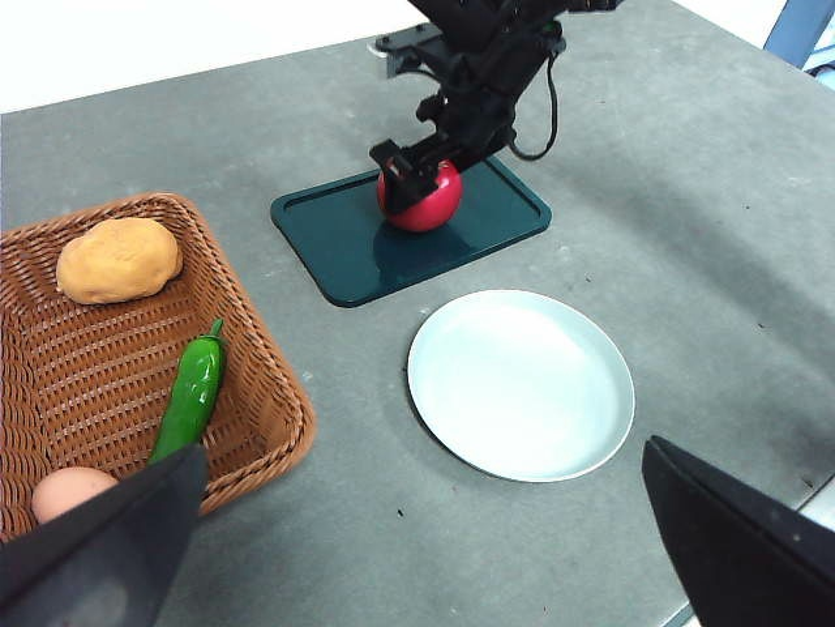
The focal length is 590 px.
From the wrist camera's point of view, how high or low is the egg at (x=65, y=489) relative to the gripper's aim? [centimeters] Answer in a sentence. Relative to where the jaws point in the wrist view, the egg at (x=65, y=489) is 15.5 cm down.
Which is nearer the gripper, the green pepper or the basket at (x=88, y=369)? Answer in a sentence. Comparing distances from the fingertips to the basket and to the green pepper, the shorter one belongs to the green pepper.
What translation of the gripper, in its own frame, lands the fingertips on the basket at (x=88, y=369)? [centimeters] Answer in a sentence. The TCP reaches the basket at (x=88, y=369) after a tool-frame translation of 26.5 cm left, 13.2 cm down and 31.5 cm forward.
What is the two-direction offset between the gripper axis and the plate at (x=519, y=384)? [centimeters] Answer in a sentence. To line the gripper up with the plate at (x=519, y=384) in its own frame, it should move 7.7 cm right and 15.8 cm down.
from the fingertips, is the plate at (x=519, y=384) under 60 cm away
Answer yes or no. yes
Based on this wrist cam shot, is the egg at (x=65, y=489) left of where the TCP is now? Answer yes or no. yes
